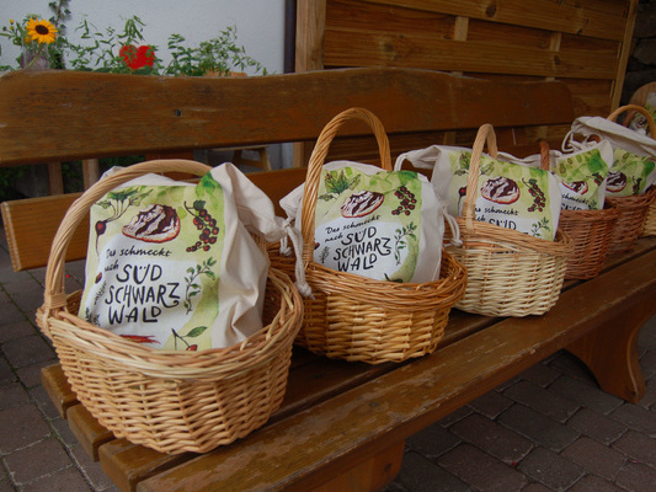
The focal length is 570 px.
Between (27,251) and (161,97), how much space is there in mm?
462

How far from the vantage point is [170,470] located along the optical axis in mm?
810

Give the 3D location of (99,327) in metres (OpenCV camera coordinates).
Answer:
(-0.31, 0.11, 0.79)

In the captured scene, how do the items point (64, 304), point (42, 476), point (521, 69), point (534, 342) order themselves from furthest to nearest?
point (521, 69)
point (42, 476)
point (534, 342)
point (64, 304)

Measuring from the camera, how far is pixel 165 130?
4.55 feet

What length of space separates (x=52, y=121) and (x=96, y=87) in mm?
123

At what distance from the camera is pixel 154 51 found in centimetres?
332

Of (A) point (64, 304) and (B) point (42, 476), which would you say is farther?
(B) point (42, 476)

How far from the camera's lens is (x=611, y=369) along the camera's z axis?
220 cm

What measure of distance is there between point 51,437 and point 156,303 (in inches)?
53.3

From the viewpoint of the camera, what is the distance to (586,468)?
1.76 meters

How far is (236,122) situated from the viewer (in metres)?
1.51

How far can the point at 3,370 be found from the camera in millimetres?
2240

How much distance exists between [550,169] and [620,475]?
3.16 ft

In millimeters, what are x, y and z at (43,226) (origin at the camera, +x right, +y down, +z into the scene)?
(-599, -40, 1220)

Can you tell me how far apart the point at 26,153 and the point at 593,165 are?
57.8 inches

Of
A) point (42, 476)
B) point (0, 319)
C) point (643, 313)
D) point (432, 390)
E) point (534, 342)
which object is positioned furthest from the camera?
point (0, 319)

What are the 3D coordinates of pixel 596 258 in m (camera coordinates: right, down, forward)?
(0.79, 0.04, 1.67)

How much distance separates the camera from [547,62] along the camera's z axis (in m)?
3.55

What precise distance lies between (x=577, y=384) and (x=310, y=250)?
5.58 ft

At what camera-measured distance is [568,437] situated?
6.29 ft

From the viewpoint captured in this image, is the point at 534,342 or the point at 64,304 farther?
the point at 534,342

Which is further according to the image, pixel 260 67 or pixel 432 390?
pixel 260 67
